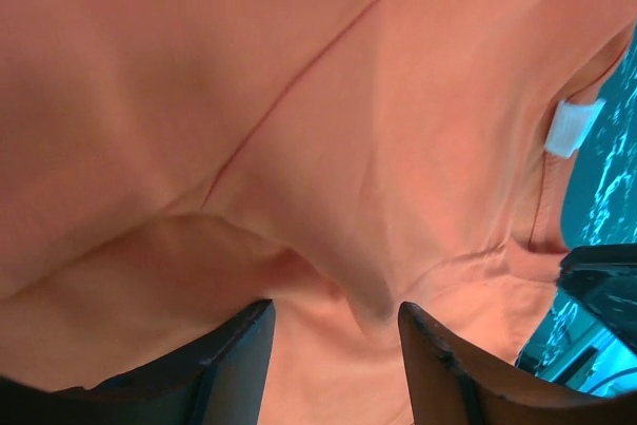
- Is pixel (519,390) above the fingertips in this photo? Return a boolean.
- False.
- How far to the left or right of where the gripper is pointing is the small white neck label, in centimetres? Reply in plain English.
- Approximately 11.8 centimeters to the right.
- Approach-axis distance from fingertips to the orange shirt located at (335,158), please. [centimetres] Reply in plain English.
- 2.9 centimeters in the pointing direction.
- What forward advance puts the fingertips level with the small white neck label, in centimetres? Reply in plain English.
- Looks like 10.1 centimeters.
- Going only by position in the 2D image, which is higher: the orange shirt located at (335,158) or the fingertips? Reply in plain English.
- The orange shirt located at (335,158) is higher in the 2D image.
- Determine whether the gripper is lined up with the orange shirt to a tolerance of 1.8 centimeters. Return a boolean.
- False
